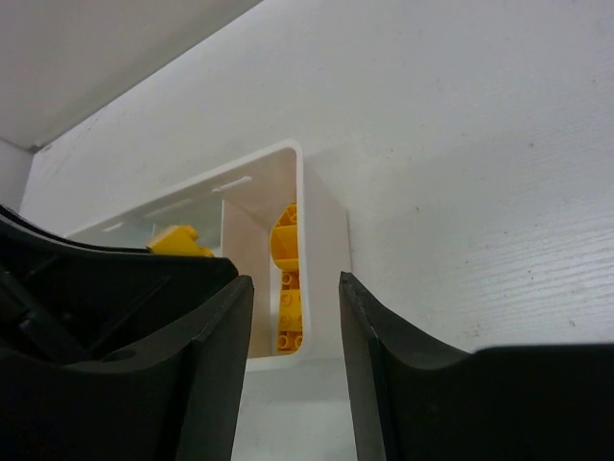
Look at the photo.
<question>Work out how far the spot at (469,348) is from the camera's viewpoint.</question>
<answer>24.1 cm.</answer>
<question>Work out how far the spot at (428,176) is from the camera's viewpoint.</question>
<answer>29.2 cm.</answer>
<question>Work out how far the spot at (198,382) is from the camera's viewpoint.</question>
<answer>7.5 cm.</answer>
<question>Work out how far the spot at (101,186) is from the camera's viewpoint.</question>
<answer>56.2 cm.</answer>
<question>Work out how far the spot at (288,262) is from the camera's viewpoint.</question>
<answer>27.3 cm.</answer>
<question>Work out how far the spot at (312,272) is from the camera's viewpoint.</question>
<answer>22.0 cm.</answer>
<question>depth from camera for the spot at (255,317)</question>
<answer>30.5 cm.</answer>
